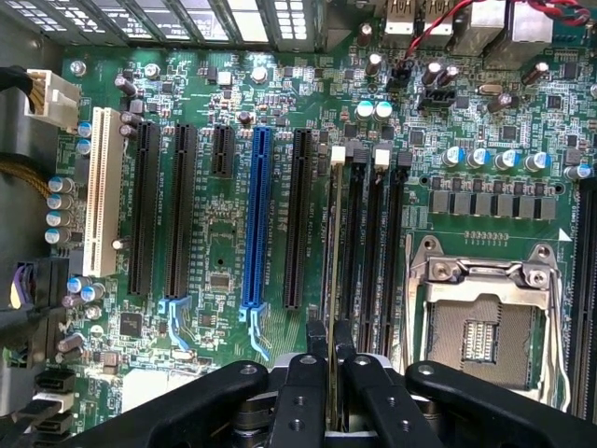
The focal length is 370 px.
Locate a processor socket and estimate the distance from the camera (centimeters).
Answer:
[480, 321], 18.2 centimeters

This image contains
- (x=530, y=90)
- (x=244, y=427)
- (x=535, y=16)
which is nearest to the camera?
(x=244, y=427)

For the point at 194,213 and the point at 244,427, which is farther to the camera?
the point at 194,213

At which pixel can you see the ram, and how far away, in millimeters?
[333, 243], 187 millimeters

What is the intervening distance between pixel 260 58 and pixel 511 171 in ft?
0.464

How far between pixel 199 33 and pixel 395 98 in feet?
0.343

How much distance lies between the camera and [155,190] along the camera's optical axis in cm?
19.4

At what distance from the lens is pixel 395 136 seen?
0.617 ft

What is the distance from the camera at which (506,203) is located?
179 mm

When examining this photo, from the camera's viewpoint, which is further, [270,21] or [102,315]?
[102,315]

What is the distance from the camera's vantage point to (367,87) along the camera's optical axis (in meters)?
0.189

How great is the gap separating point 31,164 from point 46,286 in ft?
0.206

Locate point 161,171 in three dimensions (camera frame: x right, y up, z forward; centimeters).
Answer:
(-7.3, 3.0, 19.6)

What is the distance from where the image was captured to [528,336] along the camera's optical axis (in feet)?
0.596

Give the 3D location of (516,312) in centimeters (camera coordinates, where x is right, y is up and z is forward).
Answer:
(10.9, -4.2, 18.1)

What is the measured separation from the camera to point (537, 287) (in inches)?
6.99

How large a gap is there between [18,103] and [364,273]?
0.637 feet

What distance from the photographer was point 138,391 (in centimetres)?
19.0

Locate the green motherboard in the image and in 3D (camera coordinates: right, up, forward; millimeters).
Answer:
[224, 253], at (-39, -13, 194)

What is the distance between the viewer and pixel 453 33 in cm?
17.5
